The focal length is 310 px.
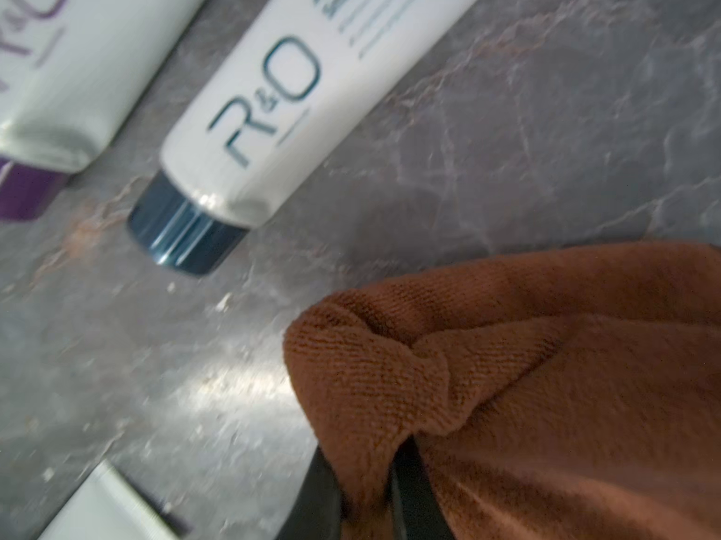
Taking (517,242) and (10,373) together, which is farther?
(10,373)

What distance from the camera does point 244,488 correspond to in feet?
0.438

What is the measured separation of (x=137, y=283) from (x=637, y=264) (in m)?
0.170

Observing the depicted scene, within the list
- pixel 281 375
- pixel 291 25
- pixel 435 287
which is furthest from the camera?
pixel 281 375

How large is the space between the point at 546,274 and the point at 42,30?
147mm

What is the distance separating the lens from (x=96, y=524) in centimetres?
14.2

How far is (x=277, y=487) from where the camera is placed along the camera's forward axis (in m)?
0.132

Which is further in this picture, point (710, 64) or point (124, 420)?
point (124, 420)

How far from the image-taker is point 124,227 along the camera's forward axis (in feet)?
0.370

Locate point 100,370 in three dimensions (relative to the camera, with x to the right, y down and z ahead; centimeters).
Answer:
(-10.3, 3.7, 12.6)

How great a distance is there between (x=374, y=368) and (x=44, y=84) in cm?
10.6

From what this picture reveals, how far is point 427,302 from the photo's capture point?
95mm

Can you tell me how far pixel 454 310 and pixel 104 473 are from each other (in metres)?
0.159

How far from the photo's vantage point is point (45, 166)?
0.290 ft

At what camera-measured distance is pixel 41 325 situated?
12.3 cm

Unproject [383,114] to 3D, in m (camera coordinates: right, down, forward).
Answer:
(0.008, -0.047, 0.099)

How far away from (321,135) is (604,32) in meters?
0.090

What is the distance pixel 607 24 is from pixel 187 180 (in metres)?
0.126

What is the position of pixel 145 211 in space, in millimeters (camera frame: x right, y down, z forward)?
(-56, -14, 83)

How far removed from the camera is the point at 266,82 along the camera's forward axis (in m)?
0.073

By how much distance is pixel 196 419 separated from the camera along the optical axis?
0.128m

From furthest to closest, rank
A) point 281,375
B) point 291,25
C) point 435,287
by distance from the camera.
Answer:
point 281,375 → point 435,287 → point 291,25
